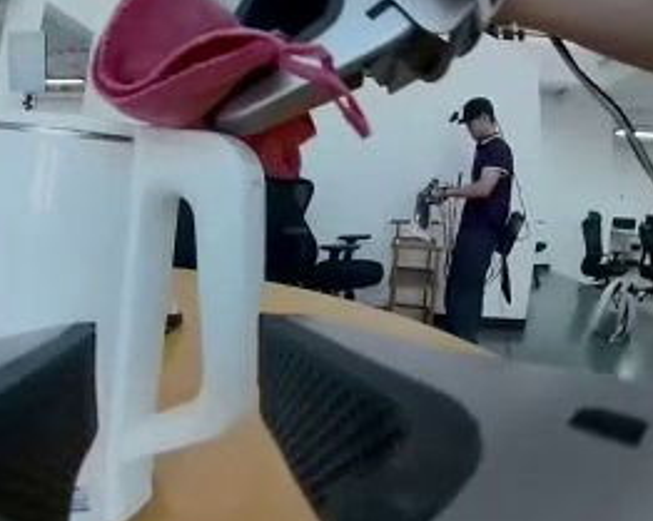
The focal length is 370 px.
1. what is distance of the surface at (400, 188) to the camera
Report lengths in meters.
3.095 meters
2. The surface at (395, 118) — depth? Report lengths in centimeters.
297.0 centimeters
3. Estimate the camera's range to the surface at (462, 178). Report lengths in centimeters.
312.4 centimeters
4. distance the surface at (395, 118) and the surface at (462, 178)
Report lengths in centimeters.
71.8 centimeters
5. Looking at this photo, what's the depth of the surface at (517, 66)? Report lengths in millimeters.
3029 millimeters
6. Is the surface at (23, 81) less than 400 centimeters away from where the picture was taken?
yes
